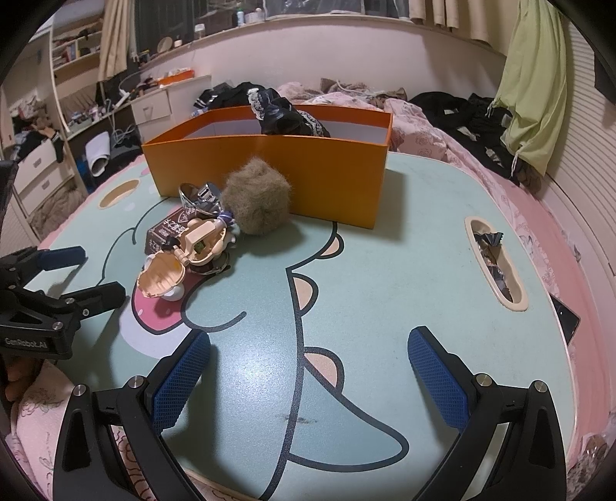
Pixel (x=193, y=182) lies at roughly 19.6cm from the camera.
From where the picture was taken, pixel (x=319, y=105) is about 22.3cm away.
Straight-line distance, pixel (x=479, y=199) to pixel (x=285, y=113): 22.4cm.
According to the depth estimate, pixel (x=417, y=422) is 8.3cm from the camera.
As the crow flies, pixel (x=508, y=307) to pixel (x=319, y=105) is 26.3cm.
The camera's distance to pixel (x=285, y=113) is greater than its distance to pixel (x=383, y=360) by 3.1cm.
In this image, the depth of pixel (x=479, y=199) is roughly 21.2cm.
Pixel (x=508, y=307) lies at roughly 11.8cm from the camera.
